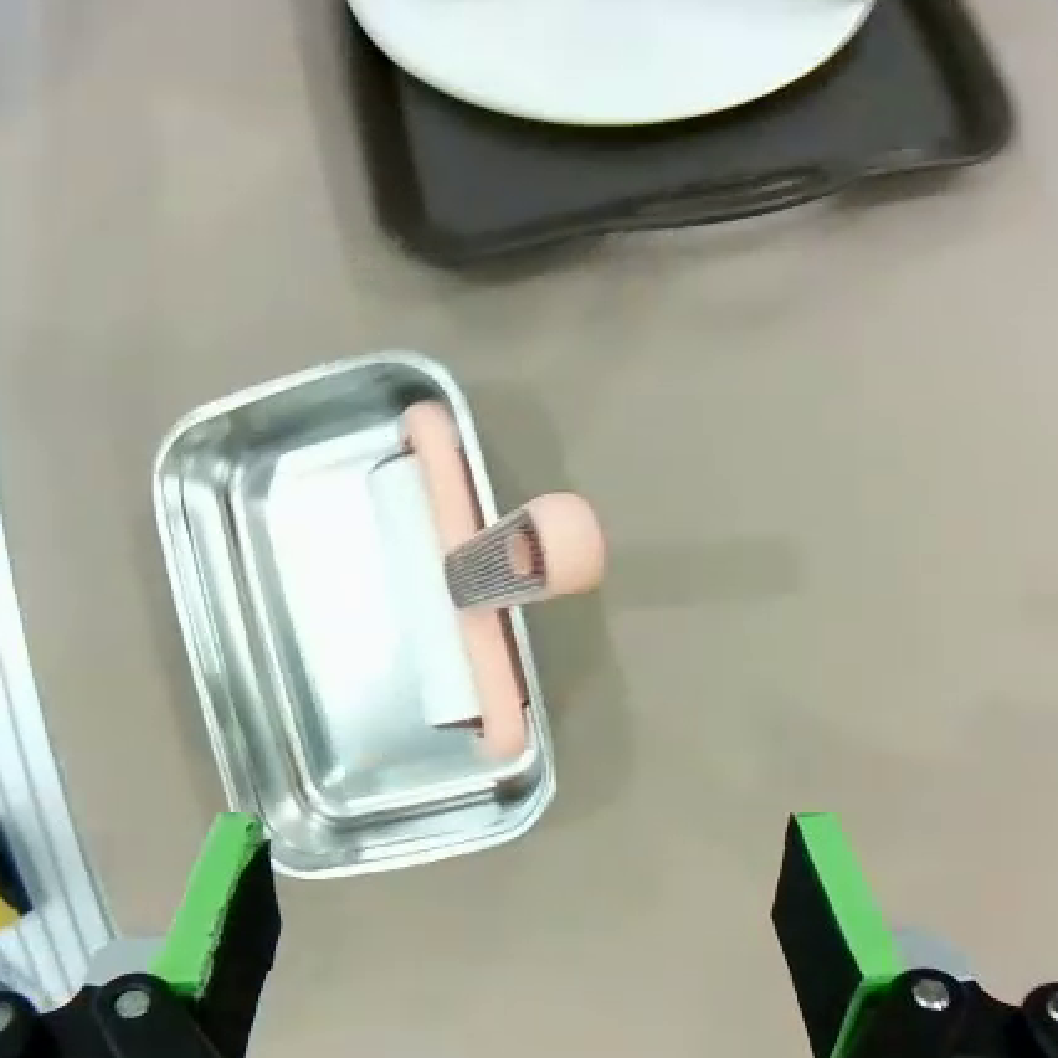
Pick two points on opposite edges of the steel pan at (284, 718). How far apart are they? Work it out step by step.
True span ~ 18.7 cm
Opposite edges: (290, 375), (415, 866)
Span in pixels = sqrt((415 - 290)**2 + (866 - 375)**2) = 507 px
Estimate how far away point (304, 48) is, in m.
0.370
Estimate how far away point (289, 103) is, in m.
0.371
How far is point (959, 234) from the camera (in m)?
0.345
